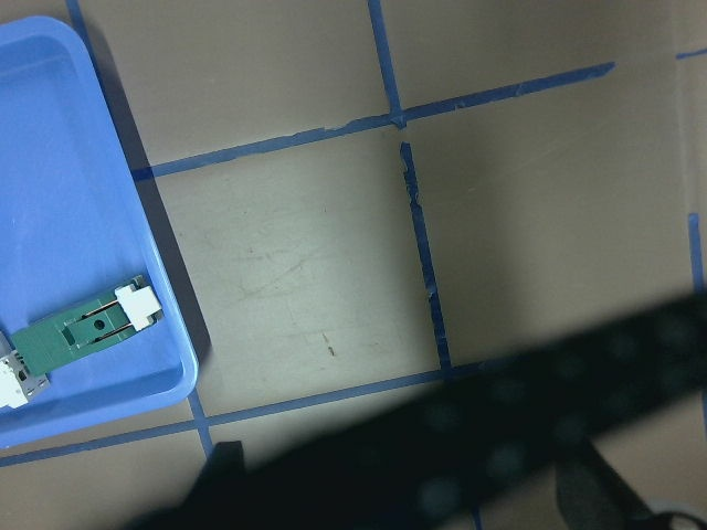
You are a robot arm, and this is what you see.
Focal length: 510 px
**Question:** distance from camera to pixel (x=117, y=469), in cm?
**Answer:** Depth: 50.5 centimeters.

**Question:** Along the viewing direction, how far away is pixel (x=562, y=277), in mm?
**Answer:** It's roughly 466 millimeters from the lens.

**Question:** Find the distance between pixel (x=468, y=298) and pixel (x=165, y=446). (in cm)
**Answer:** Estimated: 32.7 centimeters.

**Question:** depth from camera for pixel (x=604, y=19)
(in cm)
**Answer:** Around 42.0 centimeters.

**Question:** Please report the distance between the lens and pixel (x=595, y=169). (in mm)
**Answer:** I'd estimate 446 millimeters.

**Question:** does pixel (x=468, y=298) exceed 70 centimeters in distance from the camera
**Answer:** no

